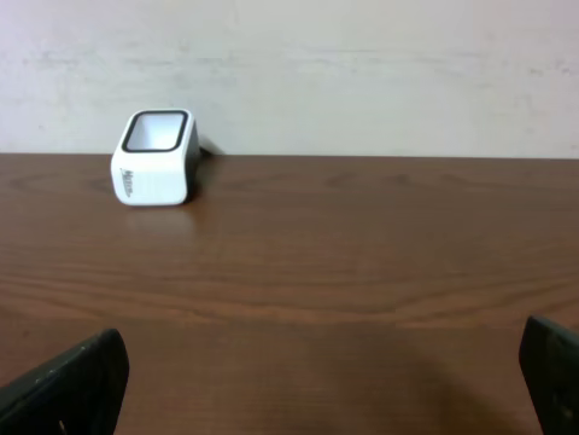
What forward advance puts the fingertips level with the small white box at (x=156, y=156)?
Options: 37.0 cm | 19.1 cm
Answer: 37.0 cm
Test item: indicate whether the small white box at (x=156, y=156) is located left or right of the gripper.
Options: right | left
Answer: left
